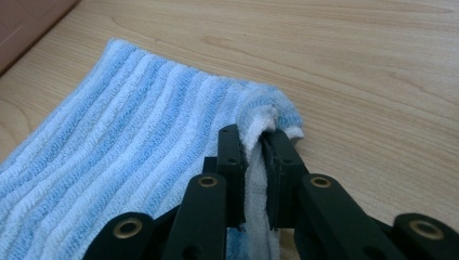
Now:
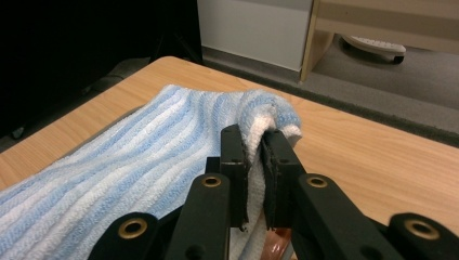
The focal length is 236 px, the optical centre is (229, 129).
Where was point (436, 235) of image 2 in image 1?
on the gripper
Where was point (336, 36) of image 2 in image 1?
out of view
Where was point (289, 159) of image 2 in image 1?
on the gripper
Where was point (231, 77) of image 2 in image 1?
out of view
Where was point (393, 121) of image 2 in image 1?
out of view
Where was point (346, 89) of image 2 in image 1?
out of view
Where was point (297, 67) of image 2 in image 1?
out of view
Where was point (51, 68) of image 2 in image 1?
out of view
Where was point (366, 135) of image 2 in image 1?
out of view
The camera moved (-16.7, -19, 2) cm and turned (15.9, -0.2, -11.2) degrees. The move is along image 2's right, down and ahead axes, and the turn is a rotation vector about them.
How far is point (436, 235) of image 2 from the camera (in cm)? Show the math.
Same point in image 1: it moves with the camera, so can't triangulate
Estimated depth: about 5.1 cm
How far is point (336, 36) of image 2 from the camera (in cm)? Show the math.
Same point in image 1: out of view, so can't triangulate
Estimated depth: about 177.9 cm
